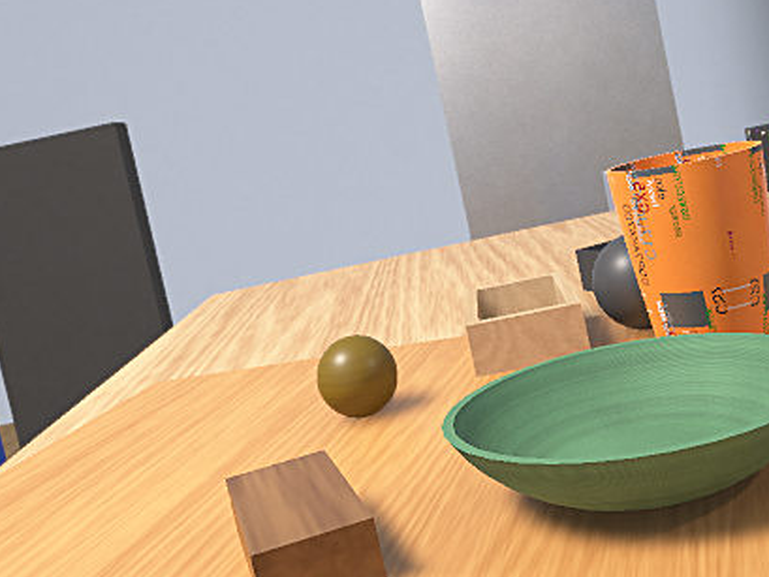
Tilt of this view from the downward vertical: 81 deg
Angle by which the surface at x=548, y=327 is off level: 90 deg
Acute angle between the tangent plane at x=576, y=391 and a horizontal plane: 48 deg
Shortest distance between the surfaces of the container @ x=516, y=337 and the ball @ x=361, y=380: 33 mm
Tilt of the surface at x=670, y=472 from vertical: 37 deg
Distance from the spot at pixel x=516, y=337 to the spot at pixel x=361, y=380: 68 mm
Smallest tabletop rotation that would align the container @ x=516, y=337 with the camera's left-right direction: 86 deg
